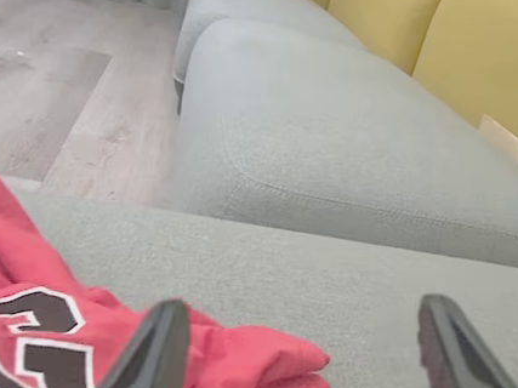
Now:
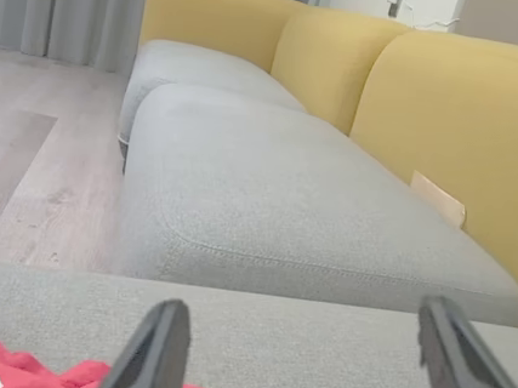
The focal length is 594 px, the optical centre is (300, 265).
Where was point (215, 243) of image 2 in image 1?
[280, 183]
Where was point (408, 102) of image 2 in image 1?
[478, 40]
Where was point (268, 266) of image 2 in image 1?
[335, 208]
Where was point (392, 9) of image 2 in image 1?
out of view
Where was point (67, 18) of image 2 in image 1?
out of view
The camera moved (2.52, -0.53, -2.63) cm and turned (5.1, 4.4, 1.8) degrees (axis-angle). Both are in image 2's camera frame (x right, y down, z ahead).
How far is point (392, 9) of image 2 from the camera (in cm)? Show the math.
Match in image 1: out of view, so can't triangulate
Depth by eye: about 242.8 cm
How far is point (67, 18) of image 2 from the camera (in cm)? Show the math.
Match in image 1: out of view, so can't triangulate
Depth by eye: about 340.0 cm
